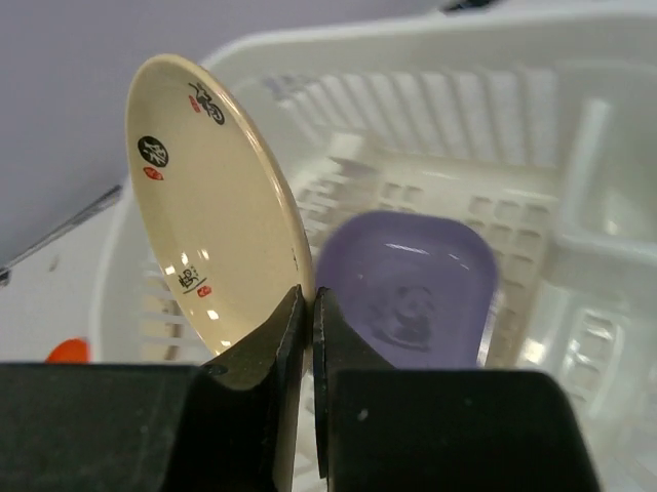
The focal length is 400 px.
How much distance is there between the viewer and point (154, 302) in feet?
1.17

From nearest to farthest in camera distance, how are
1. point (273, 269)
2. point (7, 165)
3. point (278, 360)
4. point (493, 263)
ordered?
point (278, 360) → point (273, 269) → point (493, 263) → point (7, 165)

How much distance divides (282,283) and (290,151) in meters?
0.28

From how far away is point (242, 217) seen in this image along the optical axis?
184 mm

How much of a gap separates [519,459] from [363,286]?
0.31 m

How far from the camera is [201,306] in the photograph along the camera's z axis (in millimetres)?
225

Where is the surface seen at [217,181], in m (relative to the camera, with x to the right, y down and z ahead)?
(-0.053, -0.033, 0.189)

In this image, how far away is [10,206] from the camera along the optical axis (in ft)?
2.24

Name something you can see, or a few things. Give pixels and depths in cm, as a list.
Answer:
- cream plate (210, 241): 21.3 cm
- white plastic bin (452, 60): 24.5 cm
- lavender rounded-square plate (411, 292): 31.8 cm

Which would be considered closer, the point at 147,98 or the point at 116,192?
the point at 147,98

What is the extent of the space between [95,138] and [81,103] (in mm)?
69

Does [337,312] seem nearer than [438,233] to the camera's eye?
Yes

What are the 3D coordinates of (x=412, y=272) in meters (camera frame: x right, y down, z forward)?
(0.066, 0.016, 0.318)

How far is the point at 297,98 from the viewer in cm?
36.4

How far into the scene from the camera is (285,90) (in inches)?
14.03

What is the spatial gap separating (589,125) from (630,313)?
134 mm

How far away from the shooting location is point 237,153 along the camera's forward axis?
0.17 metres

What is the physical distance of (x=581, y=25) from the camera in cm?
19.0
